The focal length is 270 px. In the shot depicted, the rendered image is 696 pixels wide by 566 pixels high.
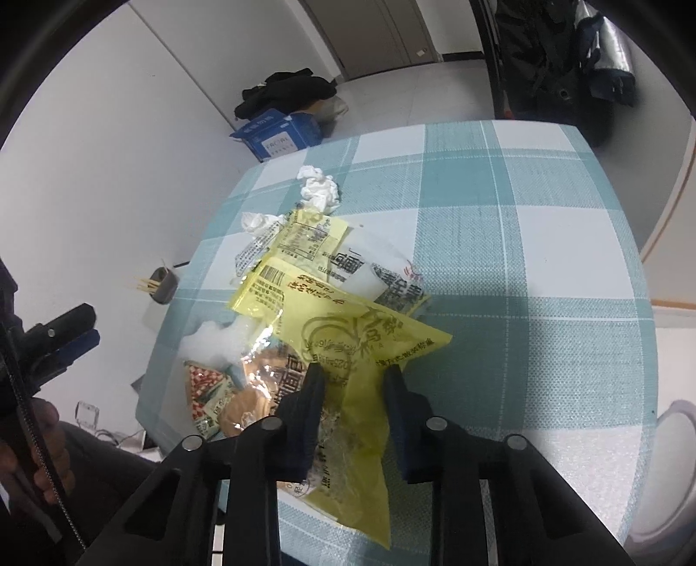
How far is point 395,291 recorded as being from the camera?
0.146 metres

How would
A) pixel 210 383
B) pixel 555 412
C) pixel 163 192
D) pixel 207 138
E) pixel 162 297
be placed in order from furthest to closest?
pixel 207 138 > pixel 163 192 > pixel 162 297 > pixel 210 383 > pixel 555 412

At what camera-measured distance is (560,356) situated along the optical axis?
0.103 metres

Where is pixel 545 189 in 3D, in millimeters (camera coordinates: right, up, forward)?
(136, 80, 143)

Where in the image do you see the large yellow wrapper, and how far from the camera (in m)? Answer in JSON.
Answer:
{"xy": [369, 348], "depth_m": 0.113}

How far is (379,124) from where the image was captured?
1101 millimetres

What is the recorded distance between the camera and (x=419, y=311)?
14.4cm

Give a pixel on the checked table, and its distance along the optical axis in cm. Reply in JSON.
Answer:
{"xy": [544, 270], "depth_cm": 12.5}

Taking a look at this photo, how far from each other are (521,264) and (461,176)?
90 millimetres

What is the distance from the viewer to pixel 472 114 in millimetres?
889

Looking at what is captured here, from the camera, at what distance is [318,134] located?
1.173 m

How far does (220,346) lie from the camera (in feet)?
0.563

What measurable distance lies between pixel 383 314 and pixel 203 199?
1119mm

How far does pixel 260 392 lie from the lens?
13.2 centimetres

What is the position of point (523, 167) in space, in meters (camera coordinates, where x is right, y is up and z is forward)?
(0.131, 0.104, 0.159)

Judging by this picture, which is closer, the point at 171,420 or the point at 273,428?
the point at 273,428

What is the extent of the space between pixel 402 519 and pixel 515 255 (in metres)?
0.157

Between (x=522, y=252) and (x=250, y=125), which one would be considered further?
(x=250, y=125)

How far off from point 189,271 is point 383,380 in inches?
11.20
